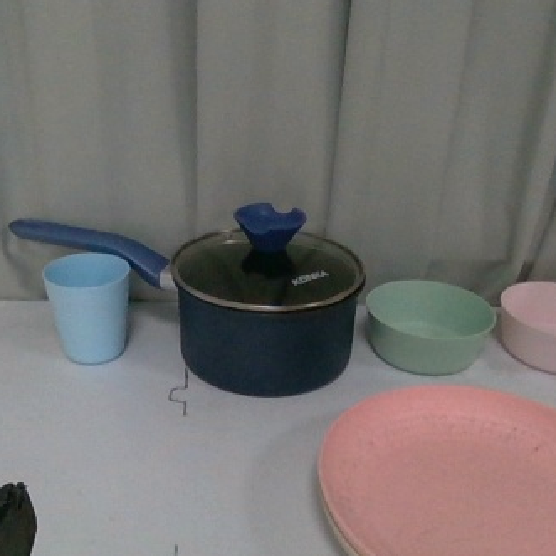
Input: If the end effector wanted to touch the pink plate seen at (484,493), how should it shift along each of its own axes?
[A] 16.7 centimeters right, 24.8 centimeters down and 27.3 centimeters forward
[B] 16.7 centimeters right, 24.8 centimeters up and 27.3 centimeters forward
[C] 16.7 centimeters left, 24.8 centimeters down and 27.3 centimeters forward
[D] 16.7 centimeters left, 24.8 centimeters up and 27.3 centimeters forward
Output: [A] 16.7 centimeters right, 24.8 centimeters down and 27.3 centimeters forward
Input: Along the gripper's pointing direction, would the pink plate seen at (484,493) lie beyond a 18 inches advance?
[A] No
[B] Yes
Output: [A] No
